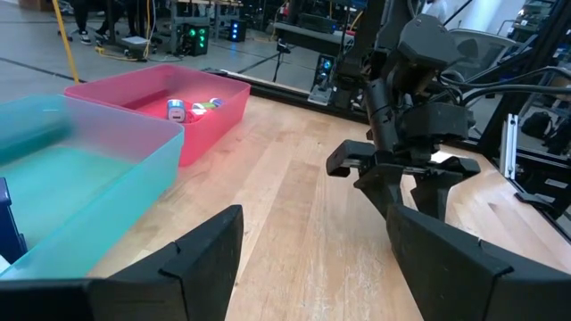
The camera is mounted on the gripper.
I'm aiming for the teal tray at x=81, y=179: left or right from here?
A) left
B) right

A

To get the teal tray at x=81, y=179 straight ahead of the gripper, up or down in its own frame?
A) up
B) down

B

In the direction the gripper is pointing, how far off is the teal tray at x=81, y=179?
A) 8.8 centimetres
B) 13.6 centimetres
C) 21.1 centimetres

C

